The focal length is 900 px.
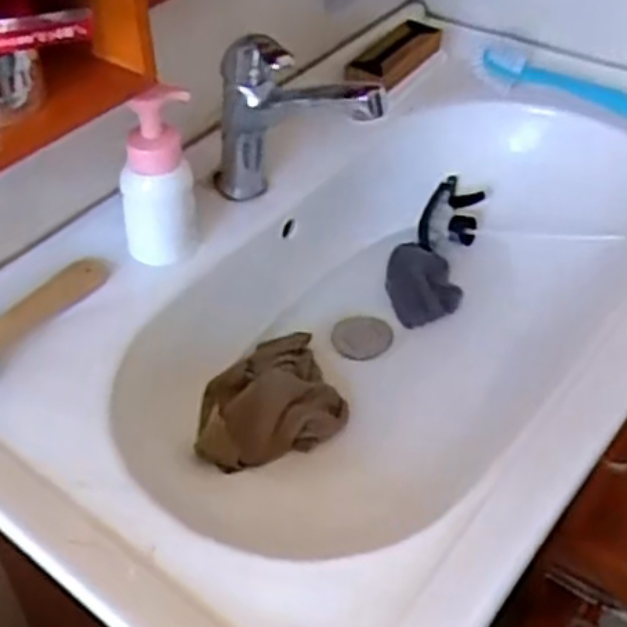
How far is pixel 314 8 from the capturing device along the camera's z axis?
1131 millimetres

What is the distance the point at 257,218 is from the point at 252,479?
0.837ft

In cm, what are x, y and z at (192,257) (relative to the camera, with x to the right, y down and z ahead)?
(-11.1, -5.2, 81.5)

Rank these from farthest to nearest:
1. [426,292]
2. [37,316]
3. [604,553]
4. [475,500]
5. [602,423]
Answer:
1. [604,553]
2. [426,292]
3. [37,316]
4. [602,423]
5. [475,500]

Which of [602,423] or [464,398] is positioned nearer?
[602,423]

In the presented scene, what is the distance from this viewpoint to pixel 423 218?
97.2cm

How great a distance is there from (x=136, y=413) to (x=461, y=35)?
2.022ft

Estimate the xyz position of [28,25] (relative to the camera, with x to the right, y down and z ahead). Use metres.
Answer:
(-0.177, -0.179, 0.538)

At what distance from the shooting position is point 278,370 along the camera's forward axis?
0.801 meters

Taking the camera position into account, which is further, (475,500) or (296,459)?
(296,459)

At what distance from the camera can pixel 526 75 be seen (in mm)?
997

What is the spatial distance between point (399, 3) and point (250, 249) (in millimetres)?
417

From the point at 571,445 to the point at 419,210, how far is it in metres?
0.389

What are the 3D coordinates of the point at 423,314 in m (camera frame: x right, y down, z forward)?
(0.106, -0.001, 0.886)

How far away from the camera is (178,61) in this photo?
1.250 m

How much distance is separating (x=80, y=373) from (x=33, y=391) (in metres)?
0.039

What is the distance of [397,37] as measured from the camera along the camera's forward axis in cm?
97.9

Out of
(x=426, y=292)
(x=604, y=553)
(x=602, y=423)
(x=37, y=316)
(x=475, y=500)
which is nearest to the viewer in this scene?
(x=475, y=500)

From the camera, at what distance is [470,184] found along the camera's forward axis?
3.262ft

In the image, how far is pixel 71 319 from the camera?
2.427ft

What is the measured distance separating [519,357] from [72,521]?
0.432 meters

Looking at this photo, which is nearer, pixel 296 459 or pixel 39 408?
pixel 39 408

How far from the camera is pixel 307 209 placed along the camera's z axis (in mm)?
882
